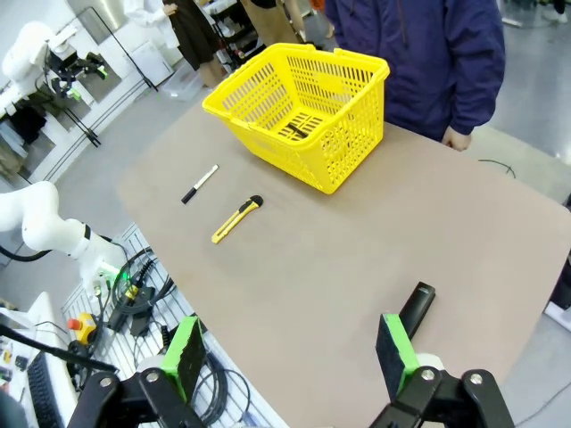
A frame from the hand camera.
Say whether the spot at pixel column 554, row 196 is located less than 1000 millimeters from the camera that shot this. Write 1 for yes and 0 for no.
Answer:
0
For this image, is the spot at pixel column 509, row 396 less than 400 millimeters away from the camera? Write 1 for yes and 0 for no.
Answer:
0
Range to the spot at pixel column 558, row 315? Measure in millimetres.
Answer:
approximately 986 millimeters
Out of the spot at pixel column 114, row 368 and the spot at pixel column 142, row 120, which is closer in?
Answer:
the spot at pixel column 114, row 368
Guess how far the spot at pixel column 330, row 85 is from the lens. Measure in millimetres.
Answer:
approximately 690 millimeters
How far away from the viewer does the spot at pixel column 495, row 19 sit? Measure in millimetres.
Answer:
approximately 496 millimeters
